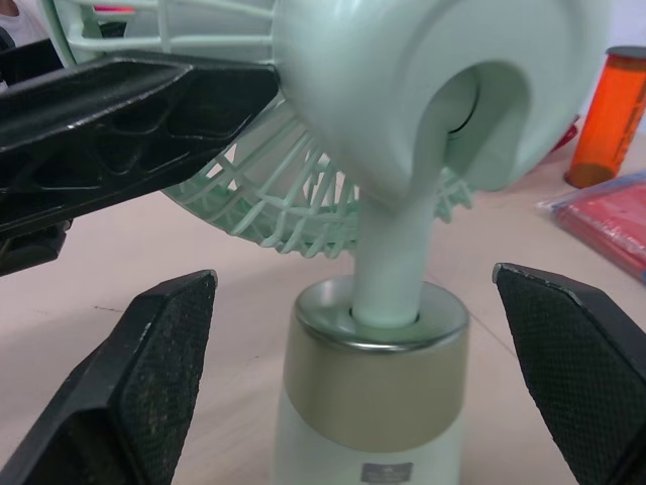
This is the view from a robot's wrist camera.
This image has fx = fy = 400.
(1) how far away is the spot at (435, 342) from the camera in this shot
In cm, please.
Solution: 10
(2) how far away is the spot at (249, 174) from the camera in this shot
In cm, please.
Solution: 10
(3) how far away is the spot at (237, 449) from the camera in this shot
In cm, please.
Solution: 19
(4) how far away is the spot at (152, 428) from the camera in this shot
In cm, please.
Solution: 6
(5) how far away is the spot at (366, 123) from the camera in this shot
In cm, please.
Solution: 6
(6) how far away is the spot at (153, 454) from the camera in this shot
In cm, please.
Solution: 6
